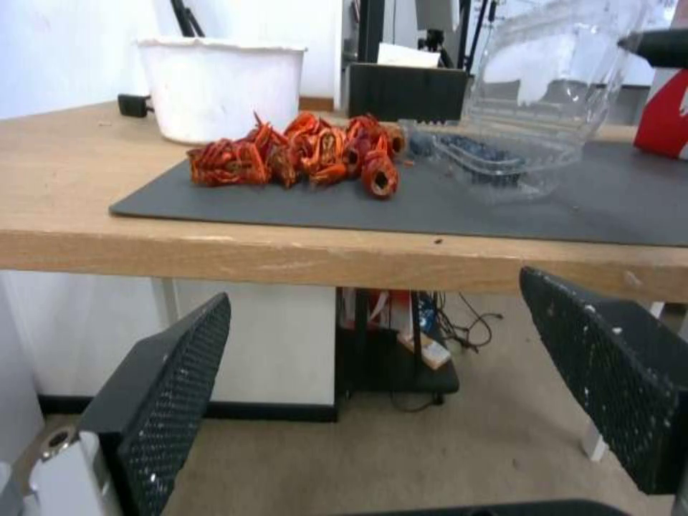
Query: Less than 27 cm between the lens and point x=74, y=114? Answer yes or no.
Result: no
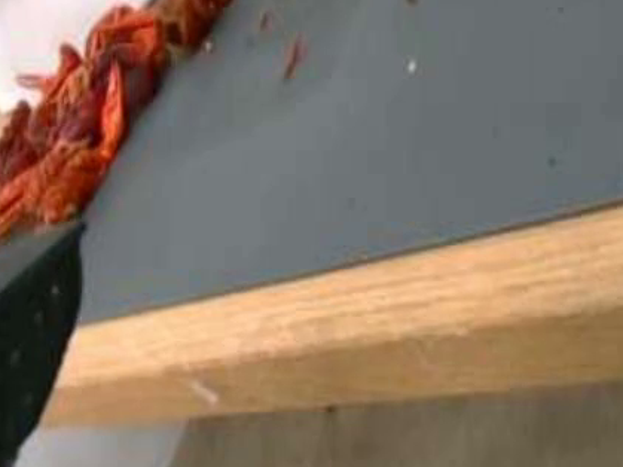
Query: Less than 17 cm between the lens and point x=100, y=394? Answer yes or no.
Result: no
